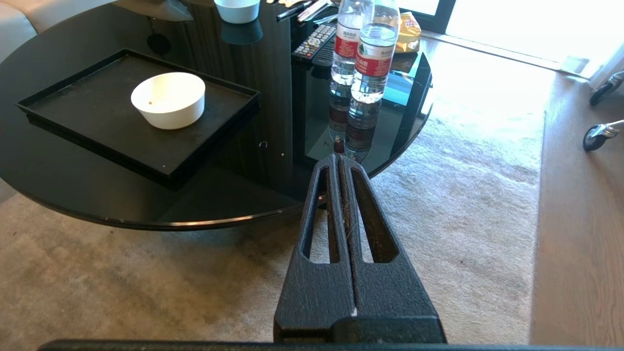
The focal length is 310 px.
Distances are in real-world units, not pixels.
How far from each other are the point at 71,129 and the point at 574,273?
123.1 centimetres

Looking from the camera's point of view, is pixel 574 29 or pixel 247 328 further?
pixel 574 29

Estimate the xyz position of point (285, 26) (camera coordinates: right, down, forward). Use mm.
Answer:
(-71, -403, 834)

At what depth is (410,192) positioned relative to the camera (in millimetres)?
1044

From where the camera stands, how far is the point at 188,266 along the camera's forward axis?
33.00 inches

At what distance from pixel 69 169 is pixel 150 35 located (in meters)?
0.46

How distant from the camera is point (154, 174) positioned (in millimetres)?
474

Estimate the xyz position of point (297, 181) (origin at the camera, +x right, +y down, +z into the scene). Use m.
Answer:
(-0.023, 0.005, 0.474)

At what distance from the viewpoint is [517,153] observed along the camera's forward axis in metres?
1.17

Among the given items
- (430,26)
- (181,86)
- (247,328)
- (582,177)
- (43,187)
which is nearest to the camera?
(43,187)

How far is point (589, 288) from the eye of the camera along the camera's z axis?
2.763 feet

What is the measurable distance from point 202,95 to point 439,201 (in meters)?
0.80

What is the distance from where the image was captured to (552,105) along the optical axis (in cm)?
138.5

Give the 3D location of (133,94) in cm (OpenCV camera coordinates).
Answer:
(-29.8, -13.9, 52.2)

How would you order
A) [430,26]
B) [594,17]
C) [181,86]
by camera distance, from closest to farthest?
[181,86] → [594,17] → [430,26]

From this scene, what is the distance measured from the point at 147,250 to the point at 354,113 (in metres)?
0.68

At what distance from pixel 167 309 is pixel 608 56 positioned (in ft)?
6.51

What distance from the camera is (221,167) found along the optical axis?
0.49 m

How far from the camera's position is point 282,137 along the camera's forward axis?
54.3cm

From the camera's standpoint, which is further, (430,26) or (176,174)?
(430,26)

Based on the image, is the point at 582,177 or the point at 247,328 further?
the point at 582,177

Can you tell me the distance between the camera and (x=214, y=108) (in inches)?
22.79

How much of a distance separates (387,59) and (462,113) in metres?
0.93
